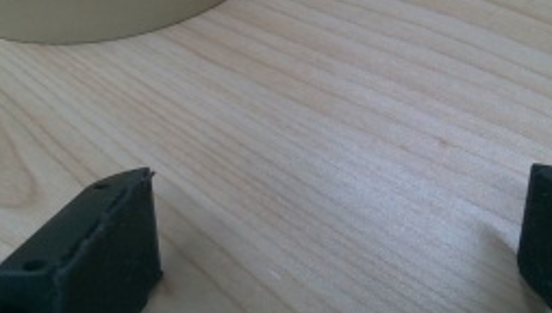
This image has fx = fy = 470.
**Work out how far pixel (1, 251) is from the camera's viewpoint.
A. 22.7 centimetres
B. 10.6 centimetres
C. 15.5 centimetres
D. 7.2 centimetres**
B. 10.6 centimetres

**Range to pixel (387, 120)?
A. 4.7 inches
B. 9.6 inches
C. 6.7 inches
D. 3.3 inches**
A. 4.7 inches

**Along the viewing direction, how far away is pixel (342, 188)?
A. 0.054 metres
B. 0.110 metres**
B. 0.110 metres

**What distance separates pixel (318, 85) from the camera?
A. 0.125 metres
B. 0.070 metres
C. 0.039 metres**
A. 0.125 metres

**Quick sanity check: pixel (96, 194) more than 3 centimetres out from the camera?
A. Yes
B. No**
A. Yes

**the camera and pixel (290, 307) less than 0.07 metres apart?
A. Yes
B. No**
B. No

